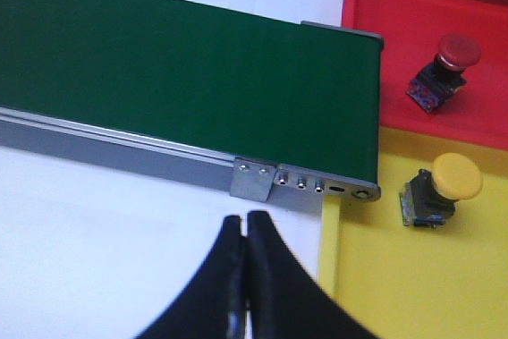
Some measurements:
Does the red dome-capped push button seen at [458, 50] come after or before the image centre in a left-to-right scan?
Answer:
After.
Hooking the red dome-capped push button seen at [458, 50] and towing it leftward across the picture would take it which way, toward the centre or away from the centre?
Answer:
Toward the centre.
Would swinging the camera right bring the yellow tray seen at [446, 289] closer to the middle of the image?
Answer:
Yes.
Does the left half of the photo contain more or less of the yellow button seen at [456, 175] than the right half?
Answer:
Less.
